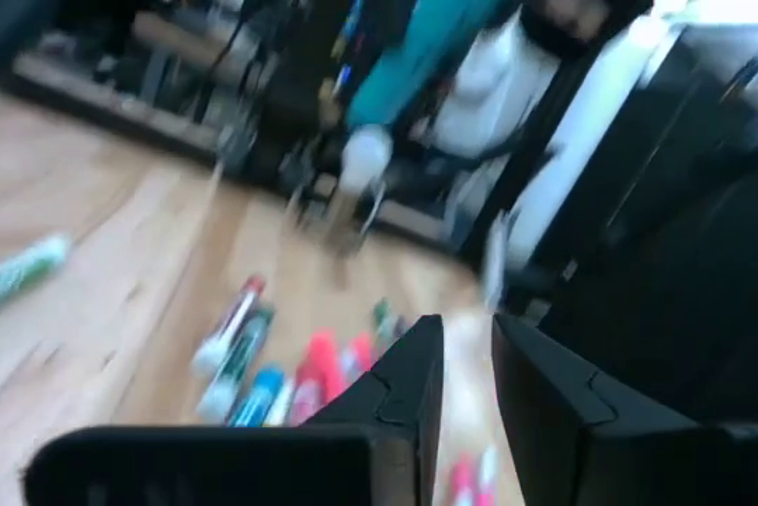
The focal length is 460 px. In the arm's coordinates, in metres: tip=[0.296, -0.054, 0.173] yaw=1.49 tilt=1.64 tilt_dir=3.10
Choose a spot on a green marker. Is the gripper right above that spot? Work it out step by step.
Green marker: at (38, 260)
Where the gripper would land: below the picture
Offset right in the picture ≈ -0.248 m
Offset up in the picture ≈ 0.206 m
Picture right, in the arm's axes = (cos(yaw), sin(yaw)) = (cos(1.49), sin(1.49)) = (0.081, 0.997)
Picture up, in the arm's axes = (-sin(yaw), cos(yaw)) = (-0.997, 0.081)
Move = offset right * picture right + offset up * picture up = -0.248 * (0.081, 0.997) + 0.206 * (-0.997, 0.081) = (-0.225, -0.231) m
New position = tip + move = (0.296, -0.054) + (-0.225, -0.231) = (0.071, -0.285) m
Length of the move = sqrt((-0.225)^2 + (-0.231)^2) = 0.322 m
Lined up (within 0.02 m)? 0.322 >= 0.02, so no
